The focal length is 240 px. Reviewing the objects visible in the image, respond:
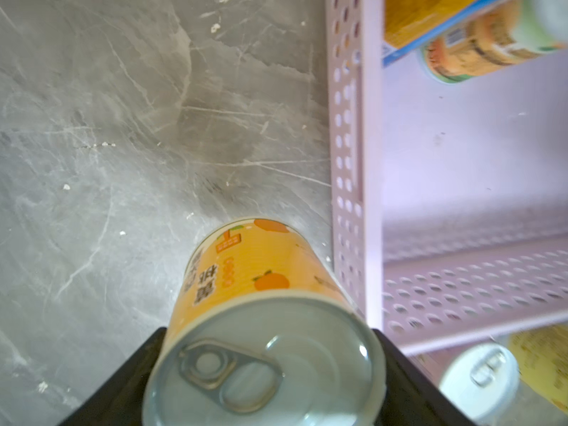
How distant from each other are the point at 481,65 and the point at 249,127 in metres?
0.18

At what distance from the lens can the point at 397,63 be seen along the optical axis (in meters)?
0.21

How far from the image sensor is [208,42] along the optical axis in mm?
172

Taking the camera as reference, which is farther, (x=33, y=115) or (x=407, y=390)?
(x=33, y=115)

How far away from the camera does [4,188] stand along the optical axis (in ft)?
0.51

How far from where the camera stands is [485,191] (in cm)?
25.6

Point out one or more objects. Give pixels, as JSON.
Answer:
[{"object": "orange can", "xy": [264, 266]}]

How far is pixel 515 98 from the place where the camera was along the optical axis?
0.796 ft

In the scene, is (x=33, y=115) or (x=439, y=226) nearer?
(x=33, y=115)

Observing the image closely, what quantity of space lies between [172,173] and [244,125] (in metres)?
0.07

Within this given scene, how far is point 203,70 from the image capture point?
0.571 ft

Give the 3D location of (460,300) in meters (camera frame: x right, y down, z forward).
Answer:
(0.137, 0.064, 0.202)

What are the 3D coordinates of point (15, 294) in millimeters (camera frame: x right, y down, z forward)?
(-212, 60, 171)

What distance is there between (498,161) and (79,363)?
0.42 meters

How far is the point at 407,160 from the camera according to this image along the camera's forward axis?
229 millimetres

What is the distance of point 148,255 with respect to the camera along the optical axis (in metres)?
0.19

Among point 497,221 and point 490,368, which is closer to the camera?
point 490,368

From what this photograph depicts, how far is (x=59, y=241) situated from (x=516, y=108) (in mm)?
419
